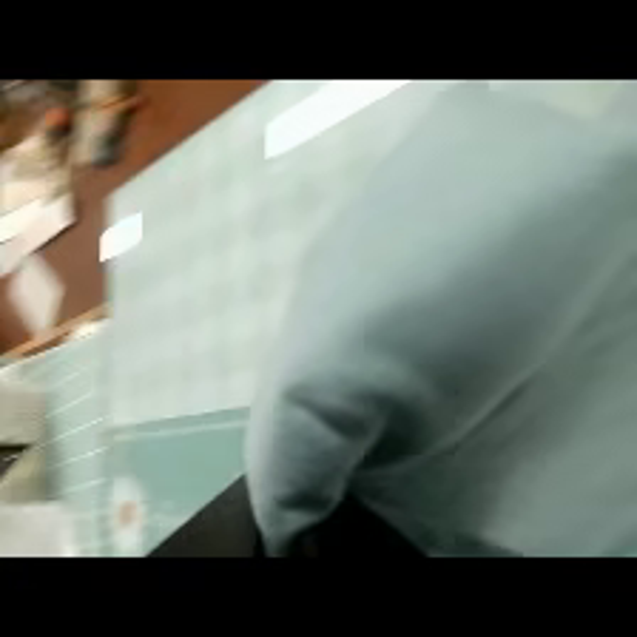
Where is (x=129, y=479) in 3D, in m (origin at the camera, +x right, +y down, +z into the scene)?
(-0.225, 0.190, 0.995)

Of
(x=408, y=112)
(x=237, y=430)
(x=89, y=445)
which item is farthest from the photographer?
(x=89, y=445)

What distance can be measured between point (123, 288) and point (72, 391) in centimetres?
25.0

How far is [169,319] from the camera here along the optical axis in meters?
0.904

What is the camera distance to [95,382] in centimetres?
107.6

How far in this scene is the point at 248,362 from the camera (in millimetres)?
770

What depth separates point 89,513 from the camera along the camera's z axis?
108.6 cm

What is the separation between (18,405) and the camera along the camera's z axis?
4.076 ft

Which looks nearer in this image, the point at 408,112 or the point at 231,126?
the point at 408,112

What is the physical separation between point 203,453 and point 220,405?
82mm

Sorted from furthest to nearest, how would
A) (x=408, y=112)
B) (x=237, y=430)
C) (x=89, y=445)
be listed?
(x=89, y=445) > (x=237, y=430) > (x=408, y=112)

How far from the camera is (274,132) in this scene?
738 millimetres

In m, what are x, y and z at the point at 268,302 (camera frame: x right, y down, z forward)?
(-0.009, -0.059, 0.743)

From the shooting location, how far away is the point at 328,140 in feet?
2.199

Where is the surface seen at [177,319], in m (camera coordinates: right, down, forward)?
(-0.134, -0.048, 0.887)

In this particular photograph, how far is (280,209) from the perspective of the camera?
0.728 m

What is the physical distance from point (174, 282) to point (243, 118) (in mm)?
237

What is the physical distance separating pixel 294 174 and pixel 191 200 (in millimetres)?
203

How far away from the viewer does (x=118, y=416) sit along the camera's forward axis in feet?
3.337

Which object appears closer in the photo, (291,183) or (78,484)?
(291,183)

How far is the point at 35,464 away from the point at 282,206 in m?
0.785

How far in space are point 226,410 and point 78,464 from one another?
1.441 feet
